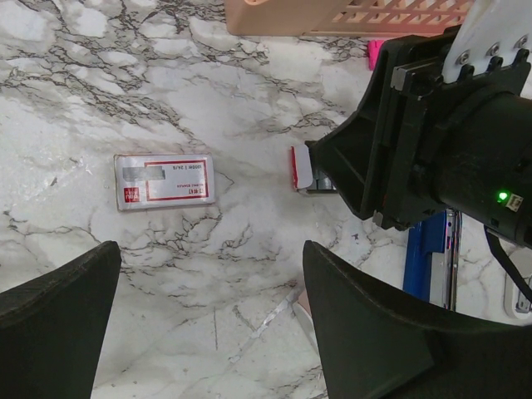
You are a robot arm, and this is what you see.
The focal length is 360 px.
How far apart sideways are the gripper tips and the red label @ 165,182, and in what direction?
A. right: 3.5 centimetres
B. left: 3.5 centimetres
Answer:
B.
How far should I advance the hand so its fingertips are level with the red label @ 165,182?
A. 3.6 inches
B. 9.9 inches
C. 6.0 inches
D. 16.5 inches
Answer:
A.
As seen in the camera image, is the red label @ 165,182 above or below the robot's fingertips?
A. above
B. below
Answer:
A.
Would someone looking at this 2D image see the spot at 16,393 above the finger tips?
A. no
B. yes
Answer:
A.
